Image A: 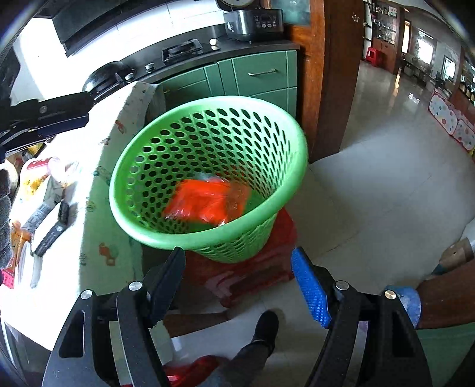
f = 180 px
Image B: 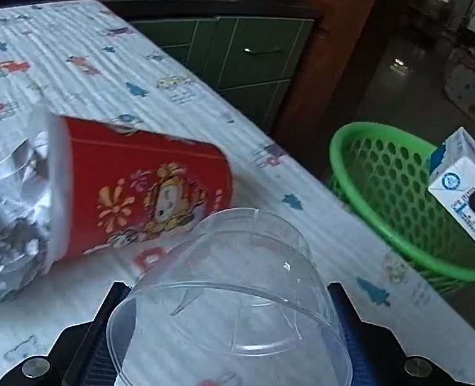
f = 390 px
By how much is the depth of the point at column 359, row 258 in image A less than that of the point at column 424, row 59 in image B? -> 3462 mm.
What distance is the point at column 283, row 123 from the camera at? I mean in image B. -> About 1318 mm.
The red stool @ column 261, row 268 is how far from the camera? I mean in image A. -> About 442 mm.
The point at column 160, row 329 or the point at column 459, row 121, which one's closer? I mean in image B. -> The point at column 160, row 329.
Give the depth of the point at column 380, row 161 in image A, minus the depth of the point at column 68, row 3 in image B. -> 543 mm.
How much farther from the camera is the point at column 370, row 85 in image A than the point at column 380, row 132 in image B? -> 1240 mm.
